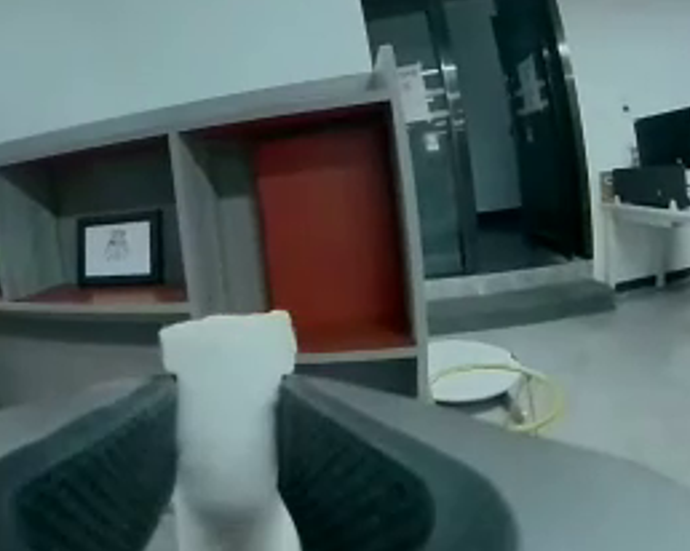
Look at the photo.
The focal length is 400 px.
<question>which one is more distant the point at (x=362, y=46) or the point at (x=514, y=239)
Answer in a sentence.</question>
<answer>Between the point at (x=362, y=46) and the point at (x=514, y=239), the more distant from the lens is the point at (x=514, y=239).</answer>
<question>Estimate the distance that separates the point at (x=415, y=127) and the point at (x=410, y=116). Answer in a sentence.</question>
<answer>The segment joining the point at (x=415, y=127) and the point at (x=410, y=116) has a length of 10 cm.</answer>
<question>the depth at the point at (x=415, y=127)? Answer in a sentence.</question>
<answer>The depth of the point at (x=415, y=127) is 319 cm.</answer>
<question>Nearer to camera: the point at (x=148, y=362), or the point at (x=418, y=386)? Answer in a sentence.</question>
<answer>Weighing the point at (x=148, y=362) against the point at (x=418, y=386) for camera distance, the nearer is the point at (x=418, y=386).</answer>
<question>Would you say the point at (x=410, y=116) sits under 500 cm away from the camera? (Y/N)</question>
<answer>Y</answer>
